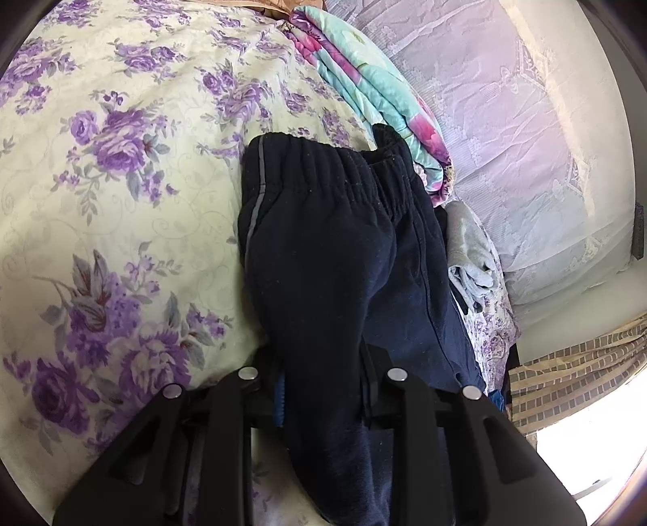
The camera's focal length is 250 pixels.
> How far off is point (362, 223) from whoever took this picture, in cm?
12.8 cm
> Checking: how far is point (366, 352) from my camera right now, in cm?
9.1 cm
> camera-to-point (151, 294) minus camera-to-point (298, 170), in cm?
-6.2 cm
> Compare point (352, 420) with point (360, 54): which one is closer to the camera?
point (352, 420)
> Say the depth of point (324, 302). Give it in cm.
9.7 cm
